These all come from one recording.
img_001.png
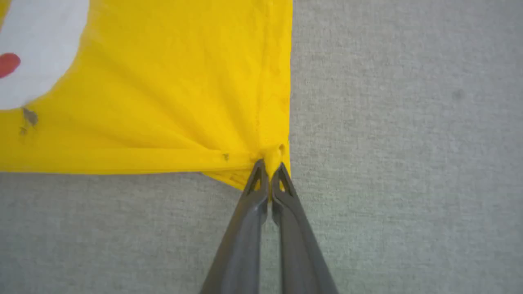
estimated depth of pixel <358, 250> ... 104 millimetres.
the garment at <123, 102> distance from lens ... 116 millimetres.
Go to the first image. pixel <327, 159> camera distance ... 114 millimetres.
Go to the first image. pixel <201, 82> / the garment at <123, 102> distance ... 47 millimetres.
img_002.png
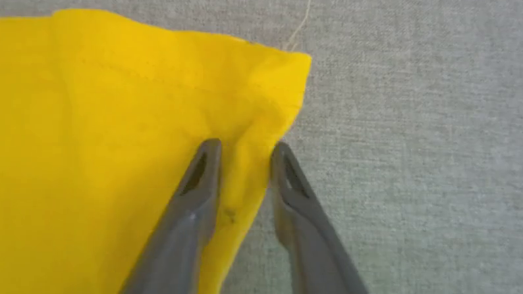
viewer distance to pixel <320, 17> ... 130 millimetres.
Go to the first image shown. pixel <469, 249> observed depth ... 109 millimetres.
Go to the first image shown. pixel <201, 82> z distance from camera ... 122 millimetres.
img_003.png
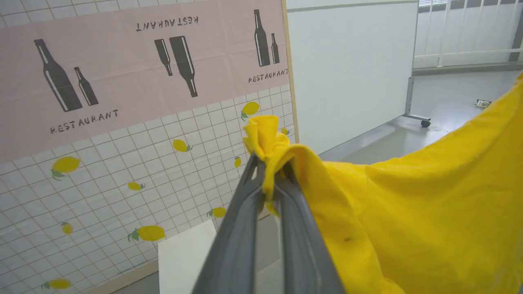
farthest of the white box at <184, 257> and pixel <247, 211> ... The white box at <184, 257>.
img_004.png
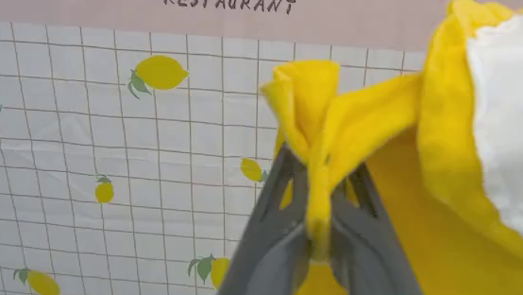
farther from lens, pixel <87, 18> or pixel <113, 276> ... Pixel <113, 276>.
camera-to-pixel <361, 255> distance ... 73 millimetres.
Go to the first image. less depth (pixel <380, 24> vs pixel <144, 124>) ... Pixel <144, 124>.
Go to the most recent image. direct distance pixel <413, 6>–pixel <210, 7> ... 270 millimetres.
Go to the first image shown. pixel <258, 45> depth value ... 128 millimetres.
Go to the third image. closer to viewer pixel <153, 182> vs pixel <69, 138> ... Pixel <69, 138>.
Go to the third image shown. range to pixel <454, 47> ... 2477 millimetres.
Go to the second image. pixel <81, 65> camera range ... 117 millimetres.
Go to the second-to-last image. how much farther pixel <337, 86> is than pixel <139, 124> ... 558 millimetres.
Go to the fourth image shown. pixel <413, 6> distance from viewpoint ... 579 millimetres.
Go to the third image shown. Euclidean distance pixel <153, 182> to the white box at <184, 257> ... 296 millimetres.
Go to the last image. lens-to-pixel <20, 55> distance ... 680 millimetres.
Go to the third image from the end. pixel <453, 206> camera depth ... 125 millimetres.
